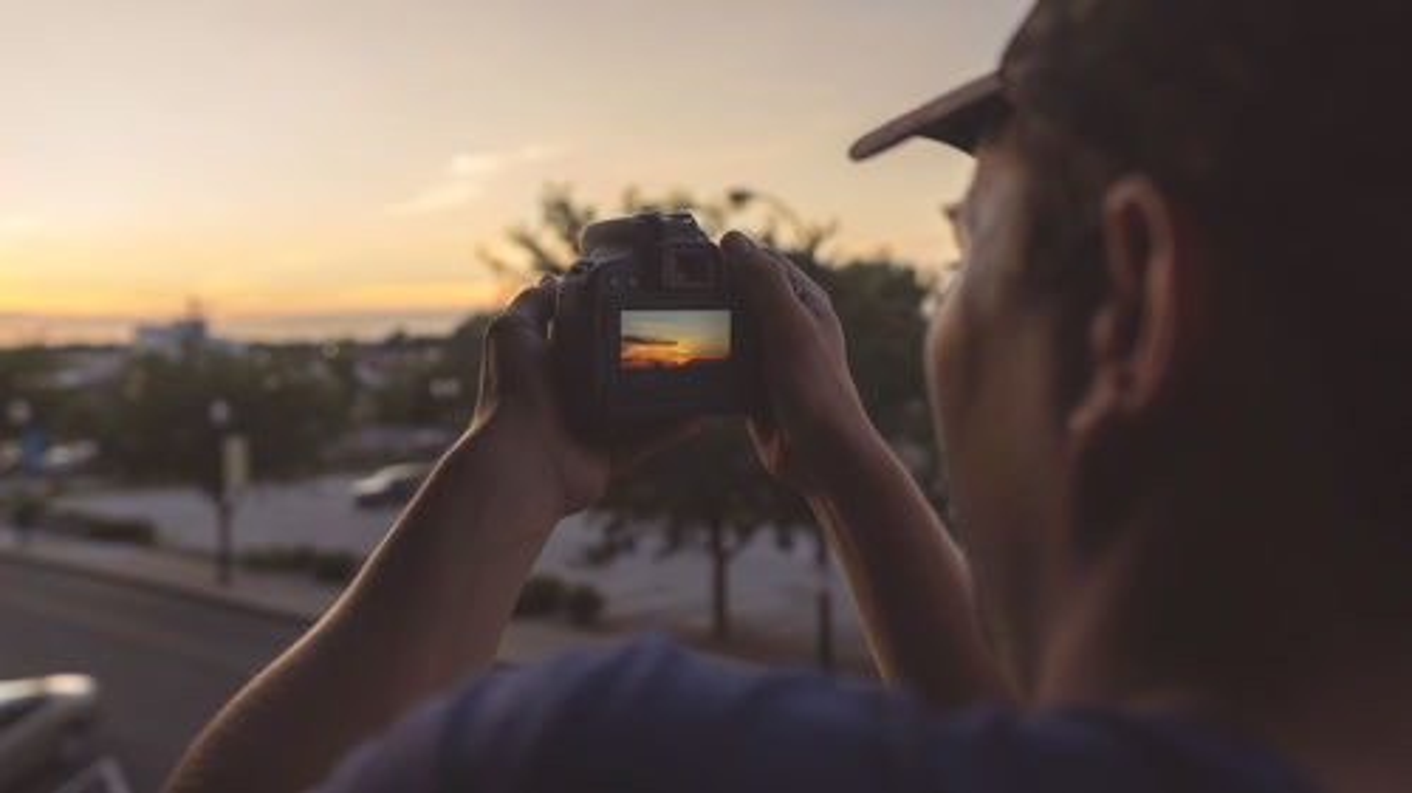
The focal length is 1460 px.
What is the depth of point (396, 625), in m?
0.53
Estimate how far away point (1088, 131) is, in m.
0.45
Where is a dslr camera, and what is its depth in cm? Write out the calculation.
Location: (650, 328)
Endpoints: (648, 213), (650, 419)
Apparent span = √((650 - 648)² + (419 - 213)²) = 206 px
True span ≈ 10.0 cm
Distance from the camera = focal length × true span / apparent span = 1460 × 10.0 / 206 = 70.9 cm
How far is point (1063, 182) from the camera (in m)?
0.46
